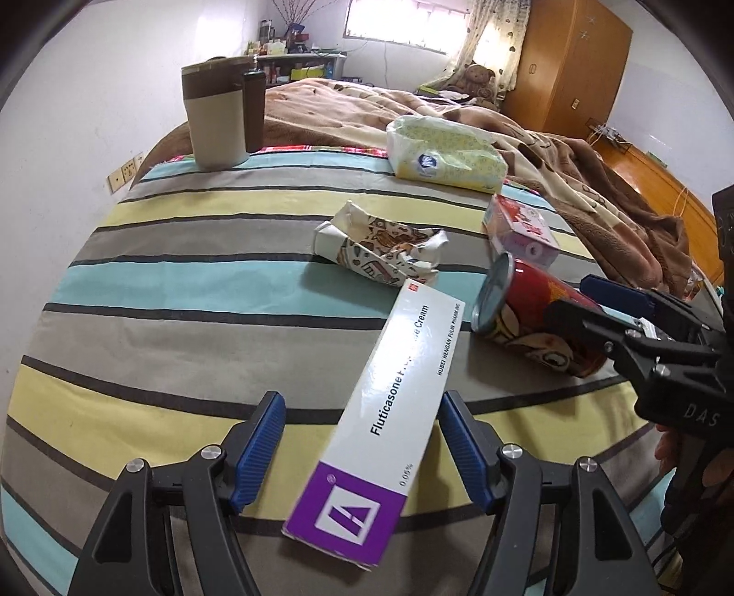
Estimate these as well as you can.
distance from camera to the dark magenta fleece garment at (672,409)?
I don't see any dark magenta fleece garment in this image.
Which lies at a shorter distance from the camera: the spot at pixel (357,172) or the spot at pixel (279,380)?
The spot at pixel (279,380)
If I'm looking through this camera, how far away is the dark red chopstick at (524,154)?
No dark red chopstick in view, so I can't say.
how far away is the crumpled paper wrapper at (386,248) from the camera in this shot
169 mm
How far is it from the spot at pixel (449,318) over to the spot at pixel (452,554)?
114 mm
